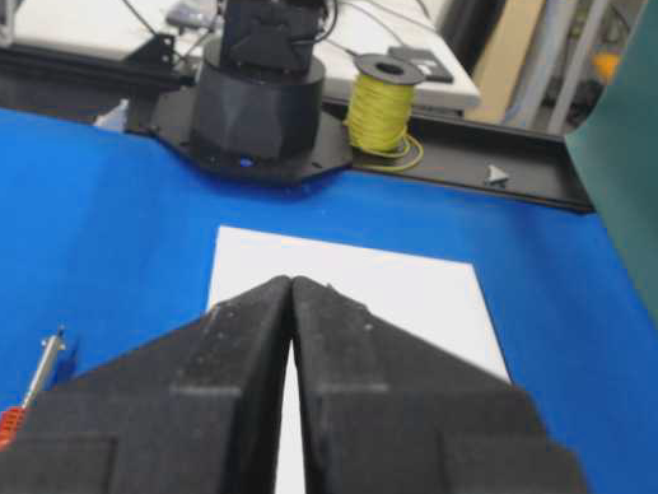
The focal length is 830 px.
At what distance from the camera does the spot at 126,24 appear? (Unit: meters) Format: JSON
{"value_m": 1.013}
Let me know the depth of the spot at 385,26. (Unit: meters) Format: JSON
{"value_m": 1.223}
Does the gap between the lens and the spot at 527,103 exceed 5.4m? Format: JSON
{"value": false}
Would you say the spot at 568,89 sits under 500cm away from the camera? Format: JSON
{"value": true}
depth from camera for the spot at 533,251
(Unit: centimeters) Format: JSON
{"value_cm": 66.2}
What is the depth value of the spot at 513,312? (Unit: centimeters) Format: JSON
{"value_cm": 58.4}
